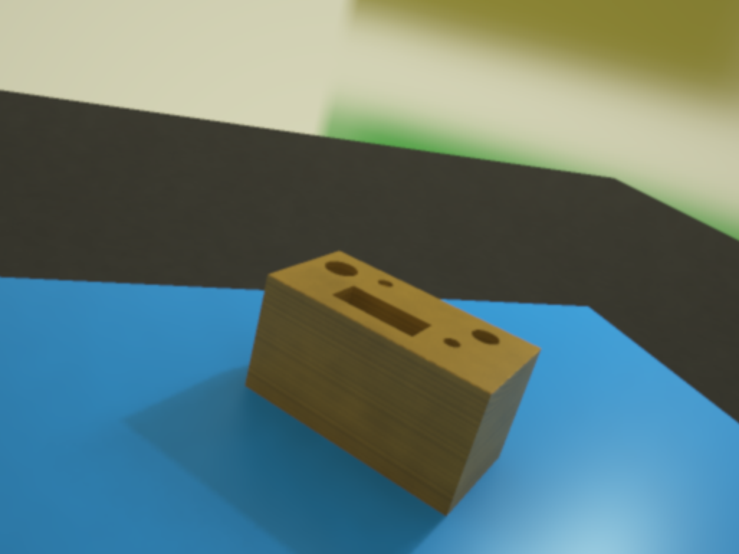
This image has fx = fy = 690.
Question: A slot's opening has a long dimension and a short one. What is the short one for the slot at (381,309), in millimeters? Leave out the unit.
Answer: 21

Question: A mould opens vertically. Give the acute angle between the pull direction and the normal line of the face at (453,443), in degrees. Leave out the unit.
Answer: 90

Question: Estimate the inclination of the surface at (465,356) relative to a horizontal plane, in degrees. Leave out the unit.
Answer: 1

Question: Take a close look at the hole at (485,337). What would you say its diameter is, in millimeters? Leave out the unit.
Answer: 15

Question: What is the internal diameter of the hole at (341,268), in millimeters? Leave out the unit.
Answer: 20

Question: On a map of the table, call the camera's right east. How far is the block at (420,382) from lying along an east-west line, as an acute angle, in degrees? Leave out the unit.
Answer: 33

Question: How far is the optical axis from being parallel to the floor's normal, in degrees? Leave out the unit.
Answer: 67

